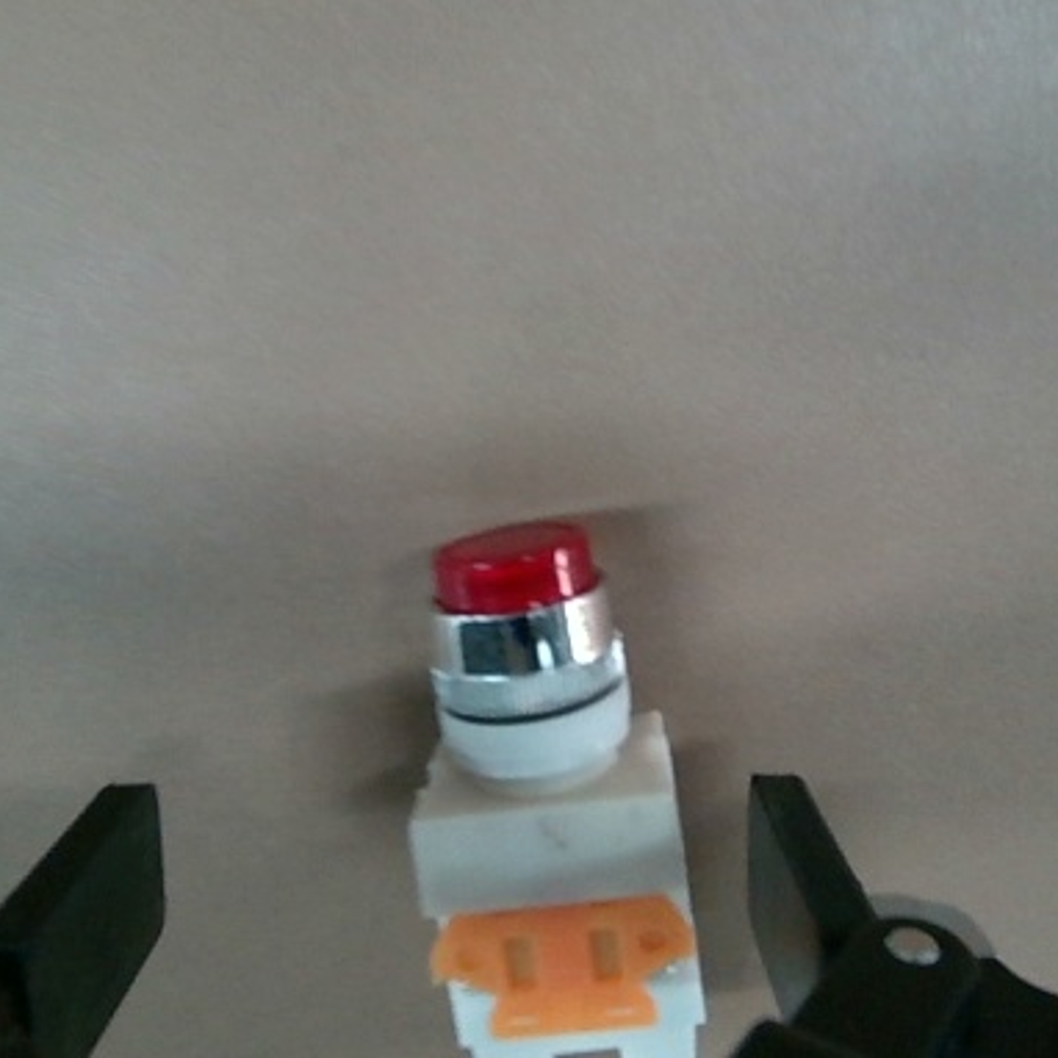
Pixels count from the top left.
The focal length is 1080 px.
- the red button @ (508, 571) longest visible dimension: 2.4 centimeters
